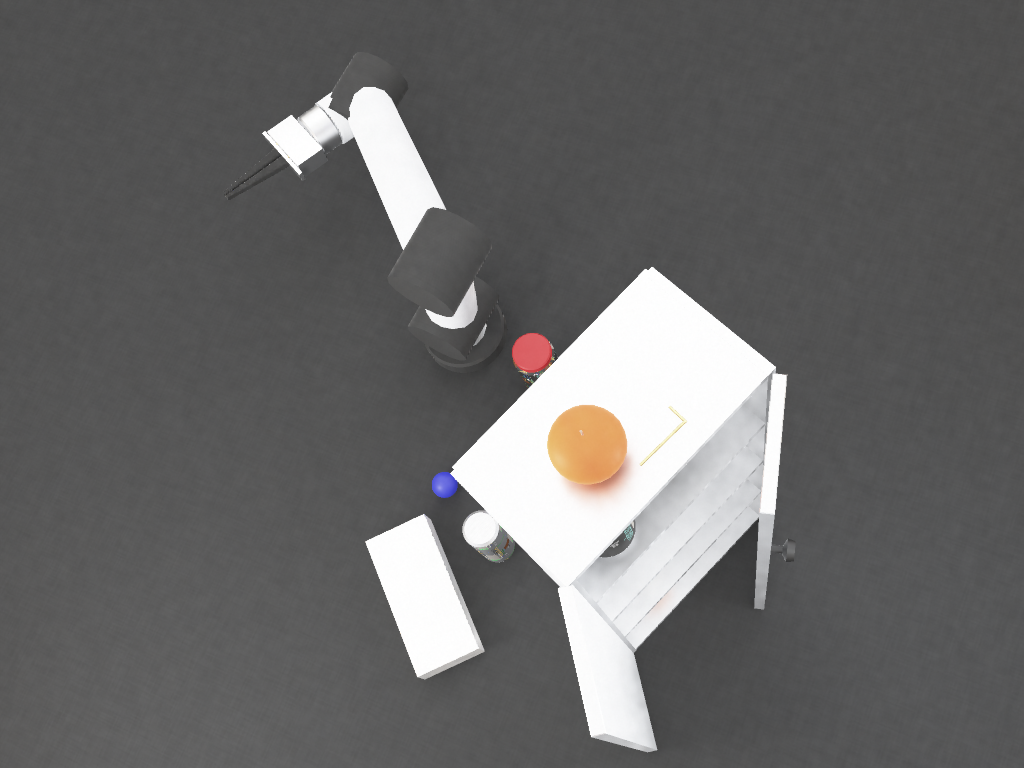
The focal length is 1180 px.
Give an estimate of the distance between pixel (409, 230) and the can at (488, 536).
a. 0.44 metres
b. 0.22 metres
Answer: a
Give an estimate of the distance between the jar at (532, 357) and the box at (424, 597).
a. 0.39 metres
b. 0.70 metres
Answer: a
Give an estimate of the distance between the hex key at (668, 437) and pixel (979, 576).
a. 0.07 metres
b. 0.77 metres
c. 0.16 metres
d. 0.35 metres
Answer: b
